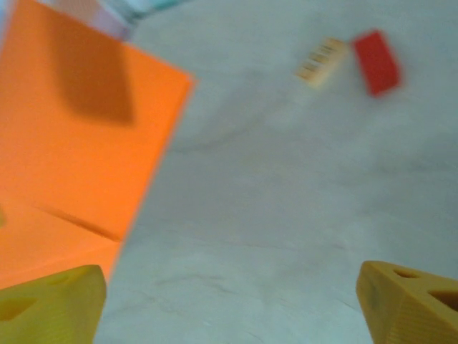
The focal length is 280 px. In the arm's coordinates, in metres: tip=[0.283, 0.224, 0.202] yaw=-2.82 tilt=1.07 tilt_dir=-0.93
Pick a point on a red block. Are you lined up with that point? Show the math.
Red block: at (381, 69)
Spot straight below the gripper: (344, 310)
Error right in the image ≈ 0.084 m
Error up in the image ≈ 0.202 m
Image right, in the arm's axes = (cos(yaw), sin(yaw)) = (cos(-2.82), sin(-2.82)) = (-0.949, -0.316)
Image up, in the arm's axes = (-sin(yaw), cos(yaw)) = (0.316, -0.949)
Move = error right × image right + error up × image up = 0.084 × (-0.949, -0.316) + 0.202 × (0.316, -0.949) = (-0.016, -0.218) m
Goal = tip + move = (0.283, 0.224) + (-0.016, -0.218) = (0.267, 0.006) m
Distance to move = √((-0.016)² + (-0.218)²) = 0.219 m
Lined up (within 0.02 m)? 0.219 ≥ 0.02, so no
